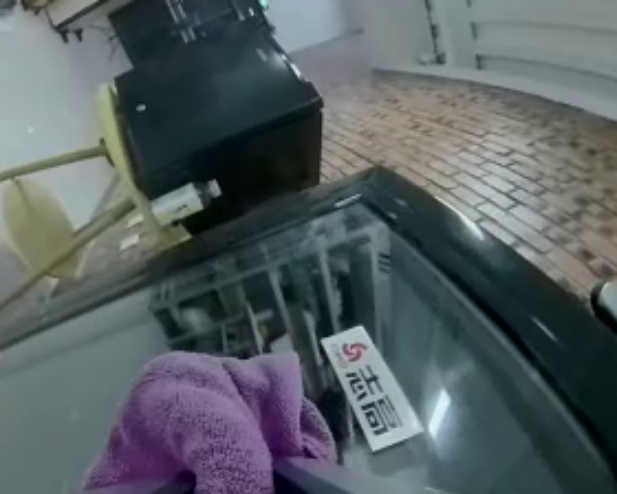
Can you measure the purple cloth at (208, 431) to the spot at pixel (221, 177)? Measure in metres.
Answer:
0.832 meters
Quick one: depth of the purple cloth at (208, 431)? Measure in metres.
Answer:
0.091 meters
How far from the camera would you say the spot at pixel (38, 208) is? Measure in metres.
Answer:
0.903 meters
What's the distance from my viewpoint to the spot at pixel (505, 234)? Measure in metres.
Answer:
0.820 meters
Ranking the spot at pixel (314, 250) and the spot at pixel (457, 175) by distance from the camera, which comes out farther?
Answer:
the spot at pixel (457, 175)
